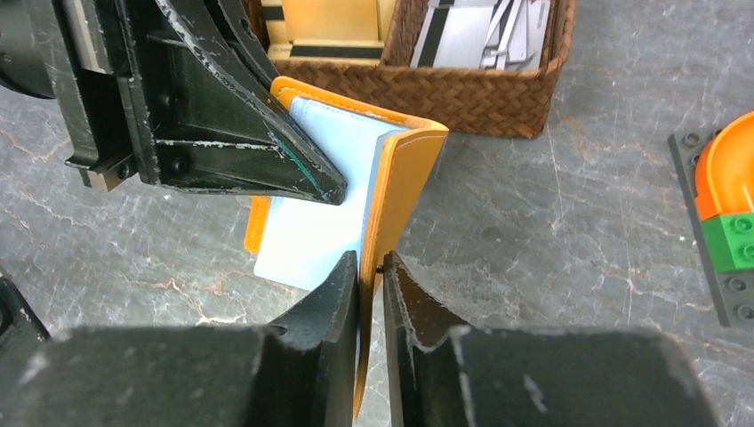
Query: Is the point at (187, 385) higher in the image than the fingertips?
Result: No.
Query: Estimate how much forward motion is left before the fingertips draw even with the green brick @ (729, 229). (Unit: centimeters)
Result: About 5.1 centimeters.
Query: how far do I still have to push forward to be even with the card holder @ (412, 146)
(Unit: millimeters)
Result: About 19 millimeters.
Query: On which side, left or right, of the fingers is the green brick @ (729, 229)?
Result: Right.
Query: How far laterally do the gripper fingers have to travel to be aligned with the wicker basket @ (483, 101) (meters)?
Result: Right by 0.073 meters.
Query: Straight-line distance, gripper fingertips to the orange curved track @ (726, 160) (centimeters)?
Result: About 23.6 centimeters.
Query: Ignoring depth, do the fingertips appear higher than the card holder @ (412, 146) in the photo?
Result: No.
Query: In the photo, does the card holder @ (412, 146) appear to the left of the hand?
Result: No.
